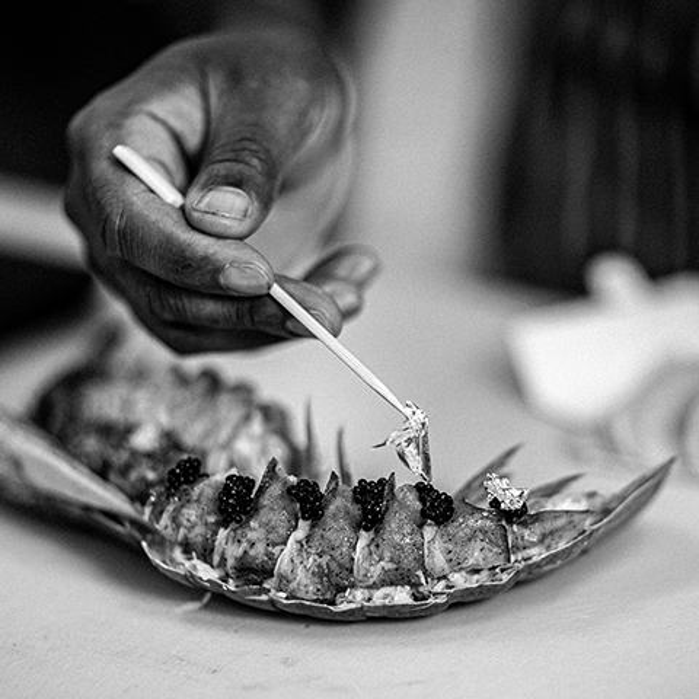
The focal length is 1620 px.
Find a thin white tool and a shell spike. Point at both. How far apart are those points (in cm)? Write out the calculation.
Thin white tool: at (275, 289), depth ≈ 42.3 cm
Shell spike: at (310, 450), depth ≈ 46.0 cm
Gap across the image ≈ 4.5 cm
Depth gap = 46.0 - 42.3 = 3.7 cm
Straight-line distance = √(gap across the image² + depth gap²) = √(4.5² + 3.7²) = 5.8 cm
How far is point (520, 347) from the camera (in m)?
0.595
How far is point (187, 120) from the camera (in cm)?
47.7
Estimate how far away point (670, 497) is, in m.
0.493
